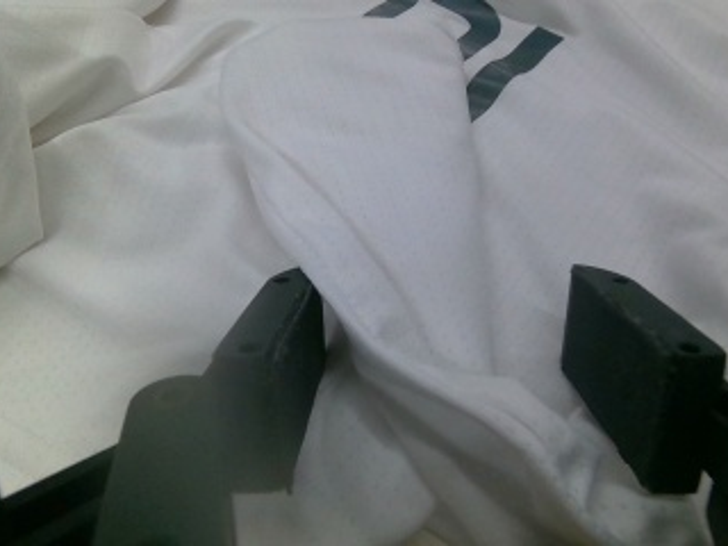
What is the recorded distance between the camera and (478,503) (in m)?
0.078

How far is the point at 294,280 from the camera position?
90mm

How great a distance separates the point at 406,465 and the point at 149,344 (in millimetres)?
62

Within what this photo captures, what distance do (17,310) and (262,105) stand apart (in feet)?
0.278

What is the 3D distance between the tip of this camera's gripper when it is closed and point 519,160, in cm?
4.7

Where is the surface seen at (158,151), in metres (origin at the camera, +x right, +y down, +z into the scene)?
(-0.059, -0.035, 0.146)

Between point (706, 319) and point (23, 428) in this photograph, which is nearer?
point (706, 319)

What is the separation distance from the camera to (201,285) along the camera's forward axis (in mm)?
110

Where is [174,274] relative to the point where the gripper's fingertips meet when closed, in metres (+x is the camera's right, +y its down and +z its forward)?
(-0.062, -0.006, 0.009)

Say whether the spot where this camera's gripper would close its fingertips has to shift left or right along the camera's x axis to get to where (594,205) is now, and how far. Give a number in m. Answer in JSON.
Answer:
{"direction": "right", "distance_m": 0.040}

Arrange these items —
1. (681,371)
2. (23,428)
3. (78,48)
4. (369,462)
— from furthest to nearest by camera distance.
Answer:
(78,48) > (23,428) > (369,462) > (681,371)

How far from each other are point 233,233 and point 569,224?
0.259ft

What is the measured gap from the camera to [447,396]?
7.6 centimetres

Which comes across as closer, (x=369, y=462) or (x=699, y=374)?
(x=699, y=374)

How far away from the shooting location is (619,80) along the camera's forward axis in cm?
15.5

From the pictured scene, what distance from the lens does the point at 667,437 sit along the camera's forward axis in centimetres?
6.6

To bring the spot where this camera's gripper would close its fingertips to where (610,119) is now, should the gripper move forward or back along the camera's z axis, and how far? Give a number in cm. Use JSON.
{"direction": "forward", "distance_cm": 2.9}

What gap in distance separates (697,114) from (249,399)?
0.497 ft

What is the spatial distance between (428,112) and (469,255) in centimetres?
4.4

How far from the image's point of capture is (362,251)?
93 millimetres

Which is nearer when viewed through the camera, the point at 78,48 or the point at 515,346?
the point at 515,346

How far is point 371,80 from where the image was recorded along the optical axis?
0.129m

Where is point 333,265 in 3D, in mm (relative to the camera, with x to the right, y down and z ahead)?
(-5, -1, 90)

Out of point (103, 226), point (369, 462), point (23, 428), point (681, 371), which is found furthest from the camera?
point (103, 226)

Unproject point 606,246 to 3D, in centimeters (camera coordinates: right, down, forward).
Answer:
(5.7, -0.6, 11.1)

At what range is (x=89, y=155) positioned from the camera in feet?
0.533
